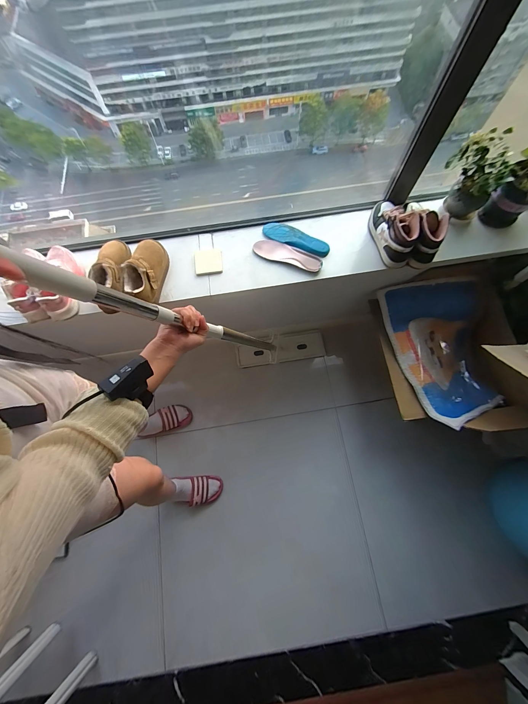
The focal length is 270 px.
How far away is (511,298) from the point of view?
100.7 cm

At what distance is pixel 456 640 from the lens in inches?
38.13

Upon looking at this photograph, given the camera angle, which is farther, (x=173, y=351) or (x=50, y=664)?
(x=50, y=664)

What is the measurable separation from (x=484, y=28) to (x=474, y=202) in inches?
15.98

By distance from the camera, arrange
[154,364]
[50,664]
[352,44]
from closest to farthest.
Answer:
[154,364]
[352,44]
[50,664]

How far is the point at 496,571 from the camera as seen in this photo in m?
1.010

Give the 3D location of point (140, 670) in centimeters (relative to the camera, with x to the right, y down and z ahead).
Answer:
(-46.1, 118.5, 101.3)

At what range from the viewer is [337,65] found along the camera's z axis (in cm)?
68.9

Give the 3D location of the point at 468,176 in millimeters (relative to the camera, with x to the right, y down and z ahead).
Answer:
(631, -539, 839)

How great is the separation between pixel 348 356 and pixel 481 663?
1181 millimetres

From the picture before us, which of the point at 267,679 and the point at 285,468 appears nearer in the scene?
the point at 267,679

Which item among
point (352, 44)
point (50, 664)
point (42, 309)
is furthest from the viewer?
point (50, 664)

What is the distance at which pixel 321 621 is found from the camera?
1035 millimetres

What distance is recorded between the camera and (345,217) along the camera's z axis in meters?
0.945

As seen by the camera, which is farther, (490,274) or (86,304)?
(490,274)

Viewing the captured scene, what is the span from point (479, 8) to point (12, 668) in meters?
2.074

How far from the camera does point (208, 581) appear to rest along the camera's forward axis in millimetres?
1253

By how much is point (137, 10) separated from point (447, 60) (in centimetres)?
66.9

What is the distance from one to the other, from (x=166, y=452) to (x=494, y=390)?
1.328 meters

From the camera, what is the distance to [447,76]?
66.1cm

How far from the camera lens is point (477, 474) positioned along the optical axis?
114.6cm

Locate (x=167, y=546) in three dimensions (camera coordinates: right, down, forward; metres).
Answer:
(-0.508, 1.017, 1.426)

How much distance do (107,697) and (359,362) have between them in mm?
1591
